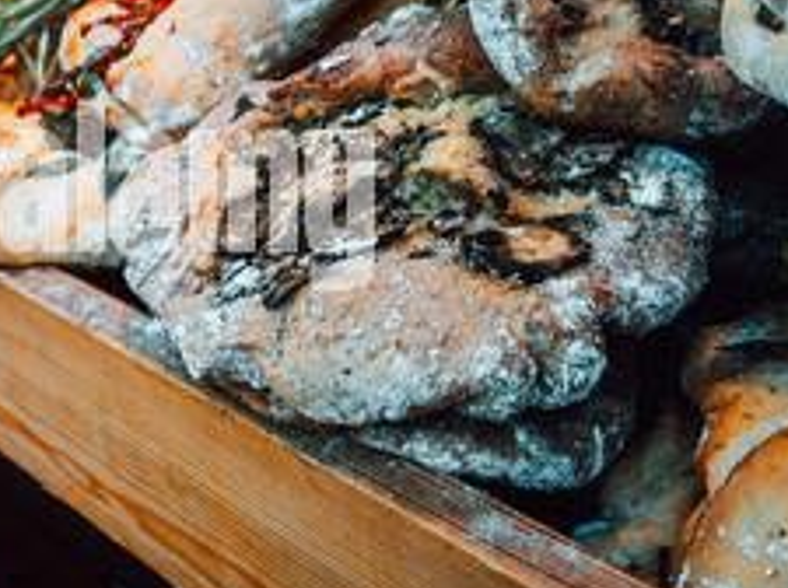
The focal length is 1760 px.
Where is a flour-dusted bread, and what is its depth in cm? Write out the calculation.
Pixel: (408, 239)
Endpoints: (113, 232), (702, 253)
Apparent span = √((702 − 113)² + (253 − 232)²) = 589 px
Real span ≈ 16.3 cm
Depth = focal length × real span / apparent span = 1760 × 16.3 / 589 = 48.7 cm
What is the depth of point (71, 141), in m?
0.627
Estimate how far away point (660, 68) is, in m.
0.477
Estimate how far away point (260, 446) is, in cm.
51.4
